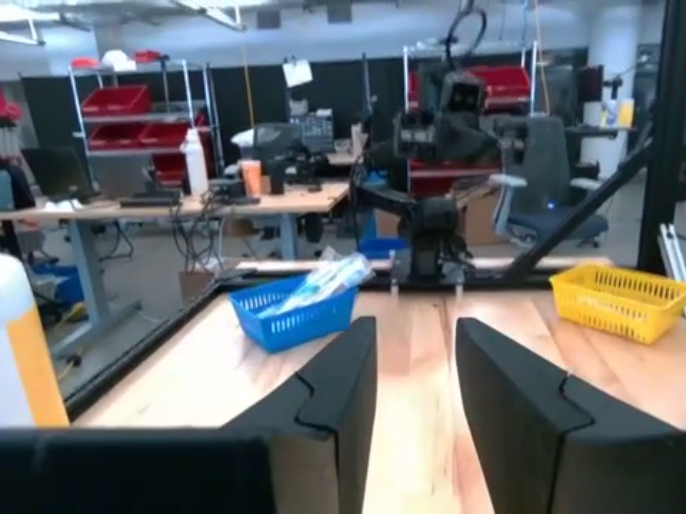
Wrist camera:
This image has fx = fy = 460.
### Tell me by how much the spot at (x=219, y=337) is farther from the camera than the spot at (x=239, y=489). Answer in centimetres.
62.4

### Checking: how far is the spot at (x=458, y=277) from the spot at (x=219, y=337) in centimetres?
38.8

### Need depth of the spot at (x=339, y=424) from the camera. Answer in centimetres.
6.2

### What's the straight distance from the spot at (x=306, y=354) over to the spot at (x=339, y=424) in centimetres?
54.1

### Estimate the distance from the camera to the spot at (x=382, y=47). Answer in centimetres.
458.4

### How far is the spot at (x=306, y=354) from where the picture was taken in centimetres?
59.1

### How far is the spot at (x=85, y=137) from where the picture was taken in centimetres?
470.7

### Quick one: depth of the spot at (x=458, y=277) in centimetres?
76.6

